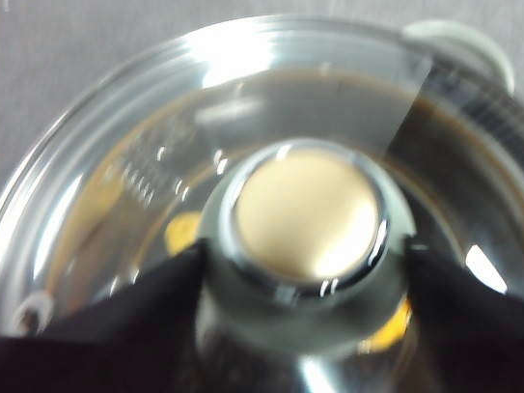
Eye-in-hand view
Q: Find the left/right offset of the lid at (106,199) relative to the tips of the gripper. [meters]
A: 0.088 m to the left.
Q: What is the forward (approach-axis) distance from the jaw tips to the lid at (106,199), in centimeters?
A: 6.2 cm.
